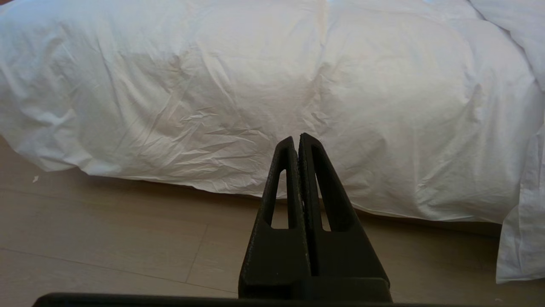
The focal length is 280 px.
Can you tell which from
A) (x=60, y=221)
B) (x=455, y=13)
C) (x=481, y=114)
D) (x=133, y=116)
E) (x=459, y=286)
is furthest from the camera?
(x=60, y=221)

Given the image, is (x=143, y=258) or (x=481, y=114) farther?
(x=143, y=258)

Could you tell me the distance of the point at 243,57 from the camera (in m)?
0.608

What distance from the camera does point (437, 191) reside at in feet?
2.119

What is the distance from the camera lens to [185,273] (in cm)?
82.0

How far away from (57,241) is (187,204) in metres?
0.403

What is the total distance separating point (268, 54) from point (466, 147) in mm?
460

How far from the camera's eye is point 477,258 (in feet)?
2.906

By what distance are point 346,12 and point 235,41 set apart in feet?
1.017

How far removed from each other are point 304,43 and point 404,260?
717 millimetres

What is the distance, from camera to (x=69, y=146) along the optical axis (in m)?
0.746

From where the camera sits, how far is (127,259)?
0.838m

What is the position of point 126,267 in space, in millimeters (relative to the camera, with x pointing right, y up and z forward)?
(-431, -322, 822)

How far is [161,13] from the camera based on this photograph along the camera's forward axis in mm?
667

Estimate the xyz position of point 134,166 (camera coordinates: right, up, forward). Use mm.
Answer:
(-359, -22, 726)

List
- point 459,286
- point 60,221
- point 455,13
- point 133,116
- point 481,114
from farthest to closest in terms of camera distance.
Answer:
point 60,221, point 459,286, point 455,13, point 133,116, point 481,114

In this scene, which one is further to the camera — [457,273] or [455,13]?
[457,273]

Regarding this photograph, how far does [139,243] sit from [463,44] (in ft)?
3.348

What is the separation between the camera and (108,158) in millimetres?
738

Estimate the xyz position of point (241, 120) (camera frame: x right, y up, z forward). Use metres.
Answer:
(-0.070, 0.085, 0.630)

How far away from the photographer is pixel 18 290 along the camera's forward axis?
2.501 ft

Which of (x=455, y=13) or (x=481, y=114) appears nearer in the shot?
(x=481, y=114)

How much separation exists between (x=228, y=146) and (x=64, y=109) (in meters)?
0.442
